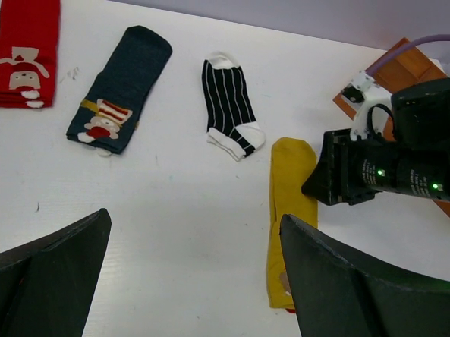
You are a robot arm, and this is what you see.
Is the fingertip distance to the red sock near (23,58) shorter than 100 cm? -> yep
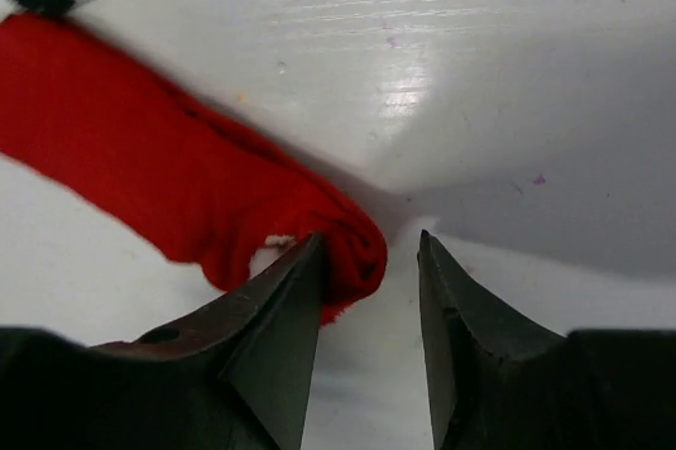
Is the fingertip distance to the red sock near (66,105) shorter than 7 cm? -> nope
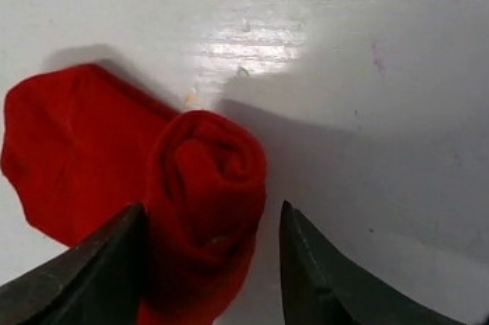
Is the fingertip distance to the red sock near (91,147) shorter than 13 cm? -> yep
